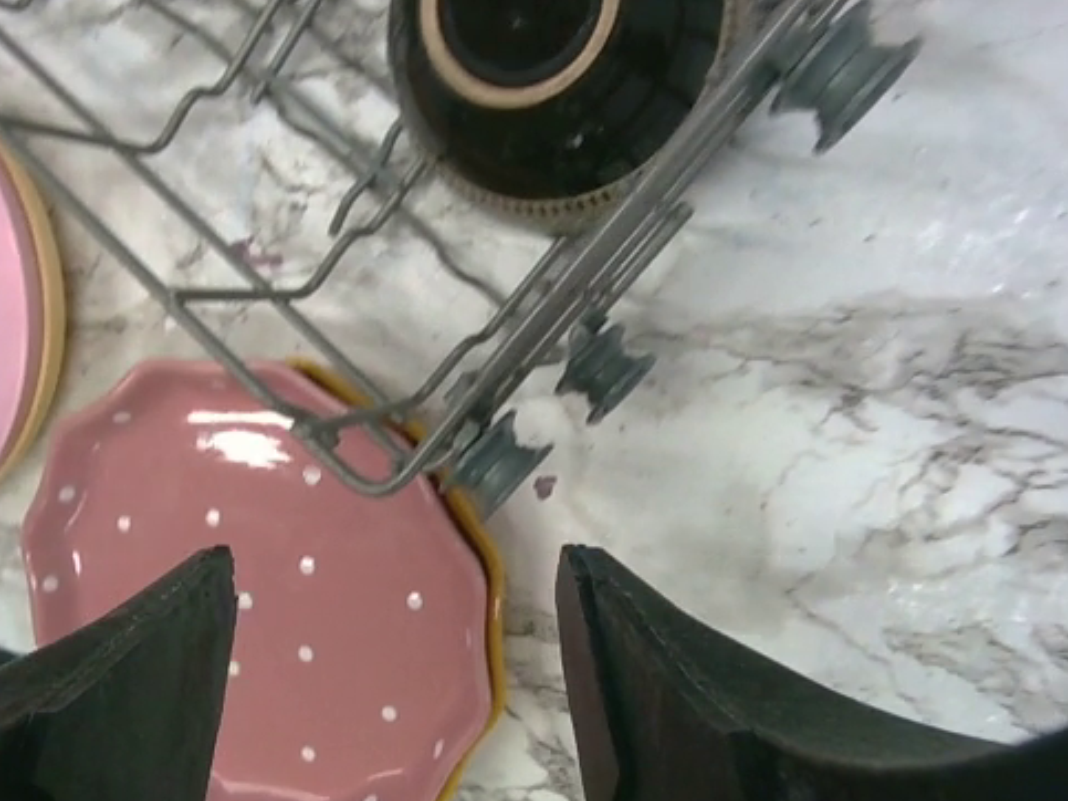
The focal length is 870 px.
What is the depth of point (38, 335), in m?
0.35
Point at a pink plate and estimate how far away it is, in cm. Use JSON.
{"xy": [361, 675], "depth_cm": 33.0}
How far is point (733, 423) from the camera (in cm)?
28.6
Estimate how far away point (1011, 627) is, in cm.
26.5
